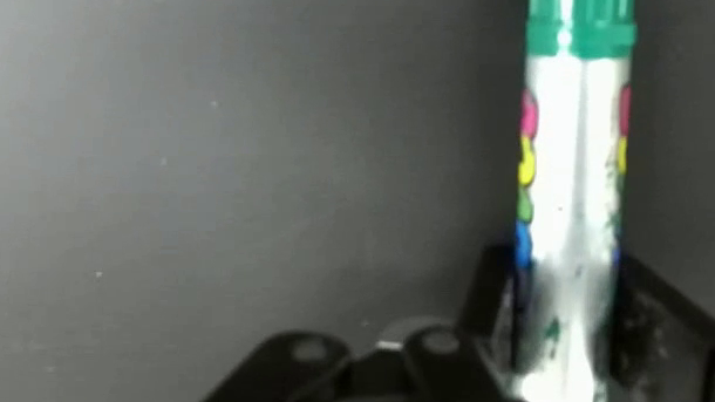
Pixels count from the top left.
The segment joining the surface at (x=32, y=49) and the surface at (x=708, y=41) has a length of 12.0 cm.
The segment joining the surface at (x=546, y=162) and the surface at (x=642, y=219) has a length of 3.1 cm.
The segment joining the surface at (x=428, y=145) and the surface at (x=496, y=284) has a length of 2.9 cm.
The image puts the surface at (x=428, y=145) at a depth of 15.9 cm.
